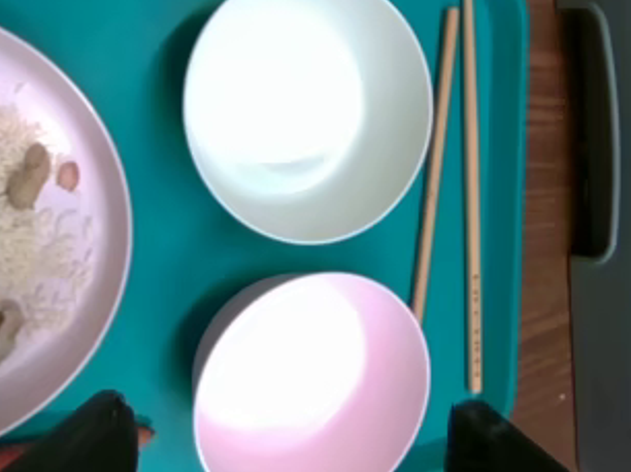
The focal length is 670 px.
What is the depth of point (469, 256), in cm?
39.0
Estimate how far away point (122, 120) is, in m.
0.309
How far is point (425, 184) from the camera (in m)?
0.375
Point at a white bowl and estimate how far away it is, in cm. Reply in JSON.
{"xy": [306, 77], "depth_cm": 33.6}
